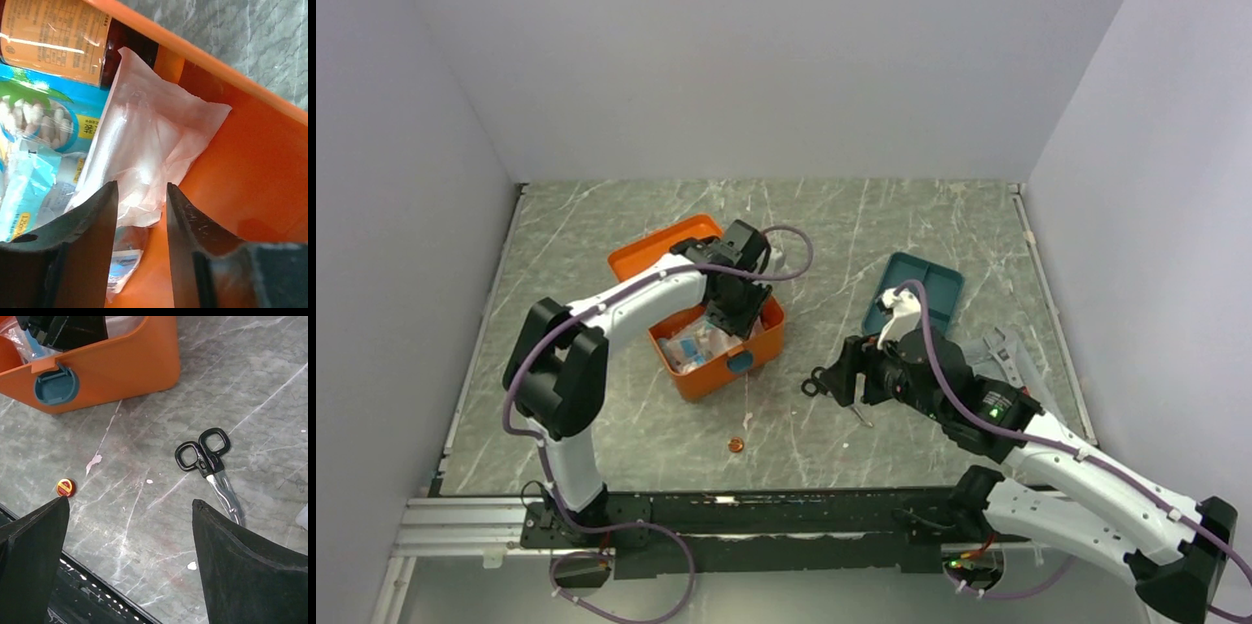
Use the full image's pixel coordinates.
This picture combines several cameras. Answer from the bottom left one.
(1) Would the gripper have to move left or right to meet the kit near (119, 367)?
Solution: Left.
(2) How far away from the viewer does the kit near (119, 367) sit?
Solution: 0.28 m.
